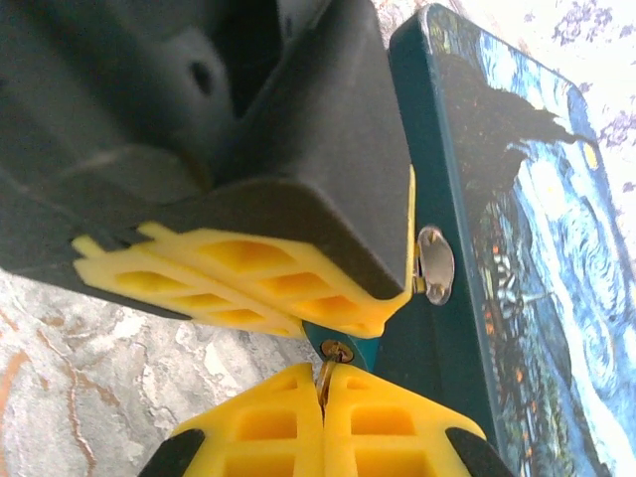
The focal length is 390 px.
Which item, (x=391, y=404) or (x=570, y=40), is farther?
(x=570, y=40)

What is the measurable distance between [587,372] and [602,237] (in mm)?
64

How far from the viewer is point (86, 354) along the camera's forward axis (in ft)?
0.37

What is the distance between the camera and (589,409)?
0.411 ft

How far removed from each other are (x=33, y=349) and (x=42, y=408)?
16mm

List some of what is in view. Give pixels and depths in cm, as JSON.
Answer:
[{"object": "keyhole", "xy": [337, 351], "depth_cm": 9.5}, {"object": "brass key", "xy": [329, 370], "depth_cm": 8.7}, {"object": "silver hasp plate", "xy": [435, 262], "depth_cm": 10.2}]

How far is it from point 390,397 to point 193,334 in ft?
0.27

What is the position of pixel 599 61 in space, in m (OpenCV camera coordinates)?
(0.275, -0.175, 0.377)

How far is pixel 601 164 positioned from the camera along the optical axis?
0.599 feet

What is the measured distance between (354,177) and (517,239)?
0.318 feet

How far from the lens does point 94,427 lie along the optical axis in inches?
4.33

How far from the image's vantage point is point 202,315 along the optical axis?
0.254ft

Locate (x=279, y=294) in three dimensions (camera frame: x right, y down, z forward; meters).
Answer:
(-0.006, 0.009, 0.062)

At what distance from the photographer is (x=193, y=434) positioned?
2.48 inches

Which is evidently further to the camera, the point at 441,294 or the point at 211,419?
the point at 441,294

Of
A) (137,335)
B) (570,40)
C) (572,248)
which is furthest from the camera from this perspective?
(570,40)

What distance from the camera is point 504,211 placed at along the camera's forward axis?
12.1 cm

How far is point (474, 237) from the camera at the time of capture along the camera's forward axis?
10.8 cm
